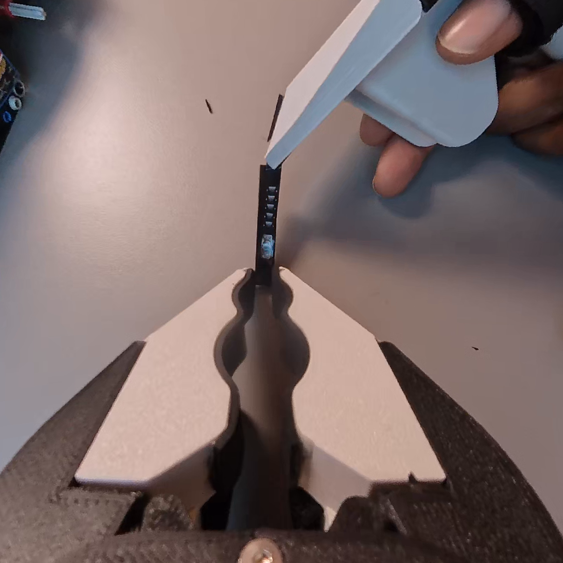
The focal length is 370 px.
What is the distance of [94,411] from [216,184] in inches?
4.78

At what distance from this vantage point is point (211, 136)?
0.179 m

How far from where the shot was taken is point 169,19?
200 mm

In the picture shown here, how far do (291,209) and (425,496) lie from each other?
12.8 cm

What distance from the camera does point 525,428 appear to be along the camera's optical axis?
0.143 meters

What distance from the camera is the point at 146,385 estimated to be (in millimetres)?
80

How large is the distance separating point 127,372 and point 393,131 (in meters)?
0.142

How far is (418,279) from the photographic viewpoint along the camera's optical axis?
0.161 metres

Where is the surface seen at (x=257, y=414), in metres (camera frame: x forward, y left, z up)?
(0.142, 0.010, -0.052)

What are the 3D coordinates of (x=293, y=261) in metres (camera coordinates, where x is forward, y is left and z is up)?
(0.162, -0.005, 0.008)

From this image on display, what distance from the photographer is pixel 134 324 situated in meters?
0.151

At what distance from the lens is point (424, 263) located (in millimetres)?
163

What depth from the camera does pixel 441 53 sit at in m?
0.121

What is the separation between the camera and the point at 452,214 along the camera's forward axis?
0.170 meters

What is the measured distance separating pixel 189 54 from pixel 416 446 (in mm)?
202

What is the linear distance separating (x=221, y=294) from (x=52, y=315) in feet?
0.285

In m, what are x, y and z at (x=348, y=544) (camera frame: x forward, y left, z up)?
(0.050, -0.009, -0.037)
